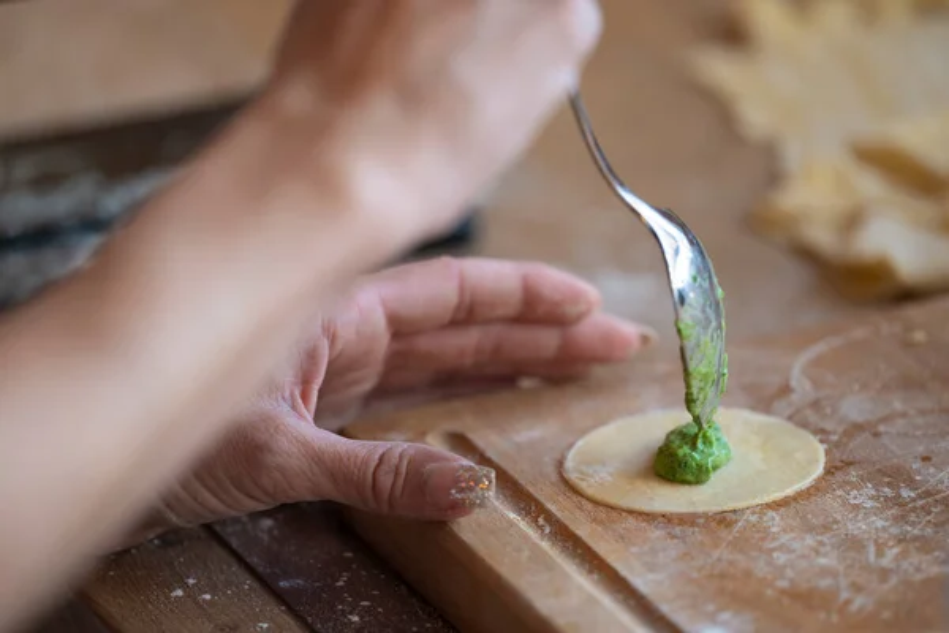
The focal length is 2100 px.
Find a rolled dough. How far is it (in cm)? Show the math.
Location: (731, 488)
Edge pixels: (563, 469), (823, 459)
Span in pixels = √((823 − 563)² + (469 − 459)²) = 260 px
Physical span ≈ 7.7 cm
Depth = focal length × physical span ÷ span in pixels = 2100 × 7.7 ÷ 260 = 62.2 cm
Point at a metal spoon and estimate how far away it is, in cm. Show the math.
Location: (680, 282)
Edge pixels: (576, 92), (722, 393)
Span in pixels = √((722 − 576)² + (393 − 92)²) = 335 px
Physical span ≈ 9.8 cm
Depth = focal length × physical span ÷ span in pixels = 2100 × 9.8 ÷ 335 = 61.4 cm
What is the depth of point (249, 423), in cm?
60.6
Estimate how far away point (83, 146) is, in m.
0.893
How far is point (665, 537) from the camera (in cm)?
58.9
